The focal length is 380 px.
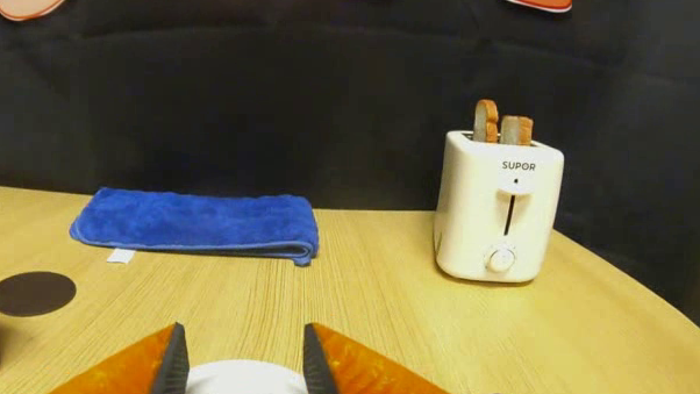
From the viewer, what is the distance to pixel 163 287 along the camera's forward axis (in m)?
0.34

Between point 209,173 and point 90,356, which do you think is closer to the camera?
point 90,356

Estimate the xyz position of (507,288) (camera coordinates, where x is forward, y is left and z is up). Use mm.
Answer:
(392, -190, -119)

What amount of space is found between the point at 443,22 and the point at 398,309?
1.464ft

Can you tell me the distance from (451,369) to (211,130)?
1.628 feet

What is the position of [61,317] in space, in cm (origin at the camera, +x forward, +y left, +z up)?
(24.4, 24.9, -13.6)

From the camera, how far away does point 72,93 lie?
482 mm

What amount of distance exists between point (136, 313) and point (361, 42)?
0.49m

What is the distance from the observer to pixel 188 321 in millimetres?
293

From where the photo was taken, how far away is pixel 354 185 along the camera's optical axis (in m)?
0.60

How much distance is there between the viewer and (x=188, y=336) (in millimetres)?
273

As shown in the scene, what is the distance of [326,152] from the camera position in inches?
22.47

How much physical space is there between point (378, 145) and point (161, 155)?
1.170 ft

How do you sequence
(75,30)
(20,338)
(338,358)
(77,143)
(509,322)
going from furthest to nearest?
(77,143), (75,30), (509,322), (20,338), (338,358)

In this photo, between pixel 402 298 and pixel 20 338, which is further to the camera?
pixel 402 298

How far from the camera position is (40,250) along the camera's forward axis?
0.35 metres

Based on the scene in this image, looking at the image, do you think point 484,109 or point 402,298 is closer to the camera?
point 402,298

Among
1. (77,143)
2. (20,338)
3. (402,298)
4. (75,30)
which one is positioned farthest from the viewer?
(77,143)

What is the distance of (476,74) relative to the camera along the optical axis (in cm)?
52.9

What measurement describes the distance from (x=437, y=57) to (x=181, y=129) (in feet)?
1.39

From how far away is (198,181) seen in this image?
0.58m

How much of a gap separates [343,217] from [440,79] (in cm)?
28.5

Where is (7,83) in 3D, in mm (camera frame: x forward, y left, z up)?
(450, 643, 250)
